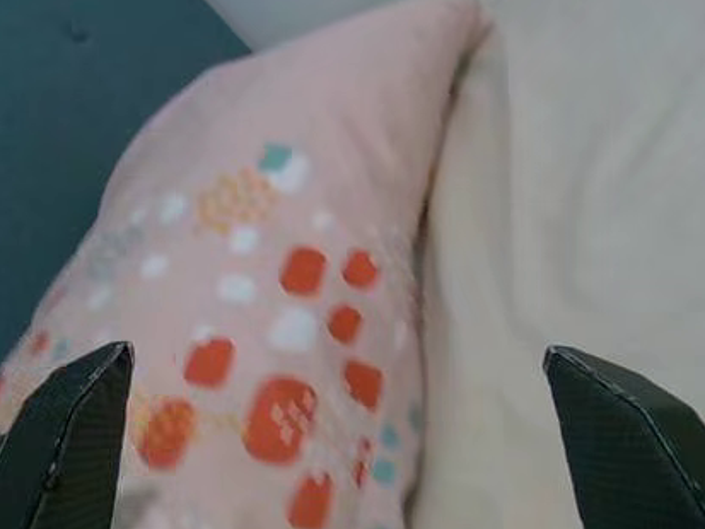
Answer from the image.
[INFO] greater camera distance (the spot at [685, 203], the spot at [7, 476]): The spot at [685, 203].
[INFO] farther from camera (the spot at [425, 75] vs the spot at [519, 302]): The spot at [425, 75].
[INFO] Euclidean the spot at [685, 203]–the spot at [7, 476]: 315 mm.
[INFO] the spot at [219, 140] z distance from camera: 434 mm.
